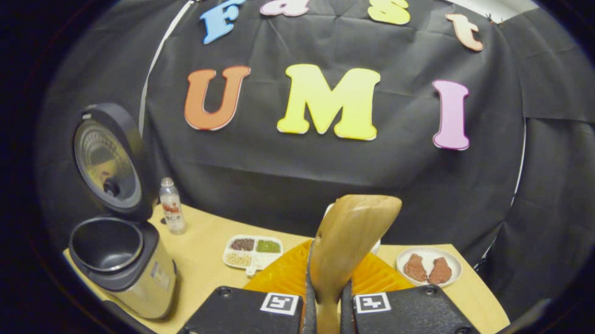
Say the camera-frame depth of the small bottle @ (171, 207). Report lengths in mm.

approximately 491 mm

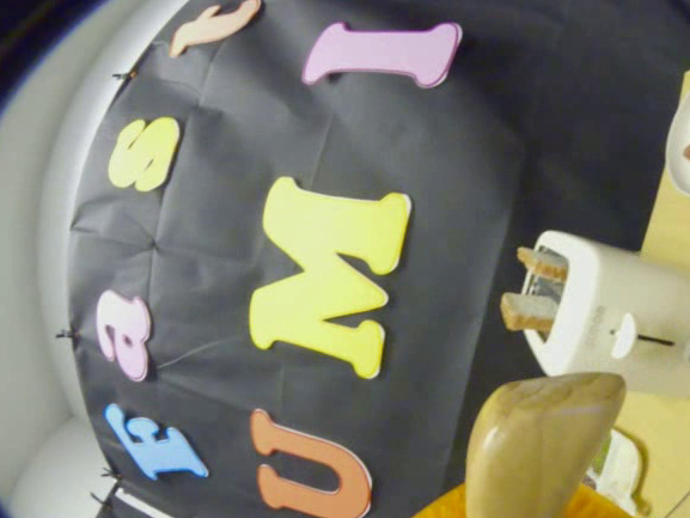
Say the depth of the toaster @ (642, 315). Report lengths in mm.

approximately 214 mm

